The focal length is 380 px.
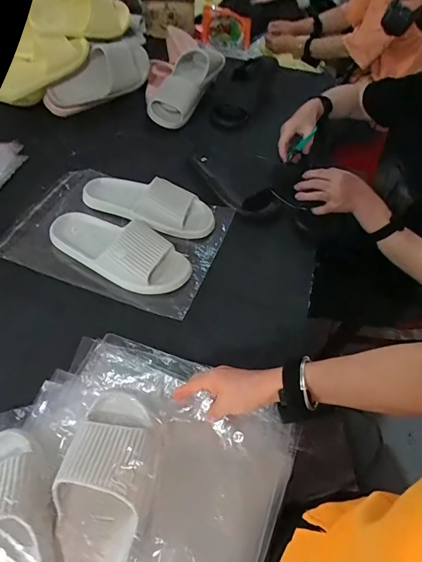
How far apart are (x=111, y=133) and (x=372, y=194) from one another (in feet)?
2.10

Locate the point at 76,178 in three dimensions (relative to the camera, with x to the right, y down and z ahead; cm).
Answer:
(-30.6, -23.5, 87.1)

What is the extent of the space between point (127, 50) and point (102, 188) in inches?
18.98

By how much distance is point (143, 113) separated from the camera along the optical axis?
106.0 centimetres

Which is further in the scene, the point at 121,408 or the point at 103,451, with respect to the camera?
the point at 121,408

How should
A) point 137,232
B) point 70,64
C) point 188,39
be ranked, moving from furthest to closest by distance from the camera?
point 188,39 > point 70,64 > point 137,232

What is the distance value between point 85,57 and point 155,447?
0.98 metres

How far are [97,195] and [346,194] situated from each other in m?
0.52

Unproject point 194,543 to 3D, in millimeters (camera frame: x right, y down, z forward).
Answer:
(-17, 280, 406)

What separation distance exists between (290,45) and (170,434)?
1837 mm

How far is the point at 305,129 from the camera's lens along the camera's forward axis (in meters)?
0.91

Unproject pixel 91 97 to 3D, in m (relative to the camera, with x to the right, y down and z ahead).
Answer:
(-0.330, -0.509, 1.057)

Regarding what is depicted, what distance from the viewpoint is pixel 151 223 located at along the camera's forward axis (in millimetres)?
766

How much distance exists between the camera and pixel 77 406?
511mm

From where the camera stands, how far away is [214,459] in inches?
18.55

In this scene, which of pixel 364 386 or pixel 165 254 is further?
pixel 165 254

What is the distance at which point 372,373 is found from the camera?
1.235 ft

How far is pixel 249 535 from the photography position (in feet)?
1.39

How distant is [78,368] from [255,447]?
26.7 centimetres

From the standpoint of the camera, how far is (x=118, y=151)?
967mm

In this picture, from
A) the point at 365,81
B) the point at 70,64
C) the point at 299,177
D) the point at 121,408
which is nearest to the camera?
the point at 121,408

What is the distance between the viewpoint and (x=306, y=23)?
1.68 m

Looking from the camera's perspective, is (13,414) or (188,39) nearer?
(13,414)
